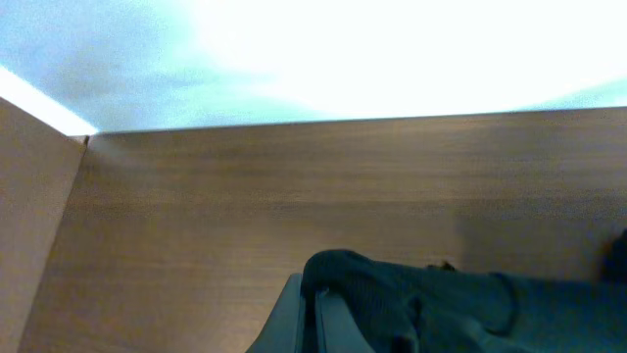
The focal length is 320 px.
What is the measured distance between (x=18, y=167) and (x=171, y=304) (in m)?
0.32

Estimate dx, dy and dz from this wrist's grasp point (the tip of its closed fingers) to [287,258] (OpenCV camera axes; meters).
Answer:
(-0.040, 0.088, 0.382)

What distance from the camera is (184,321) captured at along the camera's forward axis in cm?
46.4

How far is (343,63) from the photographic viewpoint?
42.8 centimetres

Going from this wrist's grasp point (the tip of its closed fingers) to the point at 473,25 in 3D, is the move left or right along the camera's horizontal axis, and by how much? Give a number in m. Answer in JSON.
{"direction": "right", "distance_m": 0.183}

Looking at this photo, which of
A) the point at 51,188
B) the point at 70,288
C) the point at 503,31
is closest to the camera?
the point at 503,31

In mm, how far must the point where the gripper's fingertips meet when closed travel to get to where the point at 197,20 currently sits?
374

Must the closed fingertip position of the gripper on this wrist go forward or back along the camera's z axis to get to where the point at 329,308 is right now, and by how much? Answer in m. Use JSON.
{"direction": "back", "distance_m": 0.025}

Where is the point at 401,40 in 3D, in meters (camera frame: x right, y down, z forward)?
(0.106, -0.167, 0.388)

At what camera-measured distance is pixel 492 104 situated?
1.642ft

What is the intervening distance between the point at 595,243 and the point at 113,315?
701mm

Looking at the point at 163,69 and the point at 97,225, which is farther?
the point at 97,225

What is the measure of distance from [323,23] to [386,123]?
0.733ft

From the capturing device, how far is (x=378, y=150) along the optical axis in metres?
0.52

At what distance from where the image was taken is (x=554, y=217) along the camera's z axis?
1.460ft

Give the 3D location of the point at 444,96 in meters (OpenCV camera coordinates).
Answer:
(0.198, -0.123, 0.486)

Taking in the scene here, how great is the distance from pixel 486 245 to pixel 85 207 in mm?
663

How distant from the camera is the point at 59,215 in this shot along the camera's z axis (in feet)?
1.83

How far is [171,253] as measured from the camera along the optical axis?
1.663 ft

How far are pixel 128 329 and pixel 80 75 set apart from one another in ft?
1.26

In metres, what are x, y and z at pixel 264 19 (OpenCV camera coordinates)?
(-0.059, -0.182, 0.365)

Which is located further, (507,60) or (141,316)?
(141,316)

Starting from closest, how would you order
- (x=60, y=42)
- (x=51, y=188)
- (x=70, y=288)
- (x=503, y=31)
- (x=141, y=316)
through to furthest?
(x=503, y=31)
(x=60, y=42)
(x=141, y=316)
(x=70, y=288)
(x=51, y=188)

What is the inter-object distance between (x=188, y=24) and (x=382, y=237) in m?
0.38

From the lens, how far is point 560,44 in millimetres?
384

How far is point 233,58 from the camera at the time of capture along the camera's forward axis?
0.43 m
